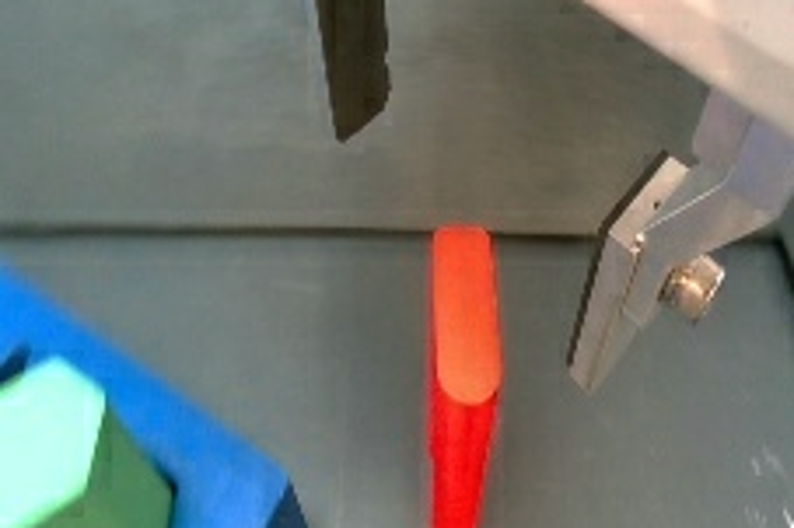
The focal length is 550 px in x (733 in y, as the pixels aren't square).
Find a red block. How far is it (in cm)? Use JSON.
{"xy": [463, 347], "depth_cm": 16.8}
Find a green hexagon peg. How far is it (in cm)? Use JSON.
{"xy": [78, 498], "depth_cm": 14.7}
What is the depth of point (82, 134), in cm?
30.2
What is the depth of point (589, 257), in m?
0.320
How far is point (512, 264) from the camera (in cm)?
31.6
